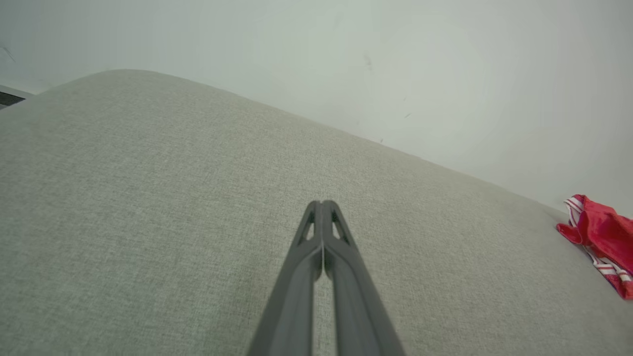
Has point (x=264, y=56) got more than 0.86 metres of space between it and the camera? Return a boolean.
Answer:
false
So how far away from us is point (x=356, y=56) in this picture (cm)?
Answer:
around 49.7 centimetres
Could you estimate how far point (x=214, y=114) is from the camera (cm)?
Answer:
around 28.0 centimetres
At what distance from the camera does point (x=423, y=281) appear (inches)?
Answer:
around 7.1 inches
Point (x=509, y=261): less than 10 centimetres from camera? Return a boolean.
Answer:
false
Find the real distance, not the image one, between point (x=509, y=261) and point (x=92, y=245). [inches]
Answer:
around 13.4 inches
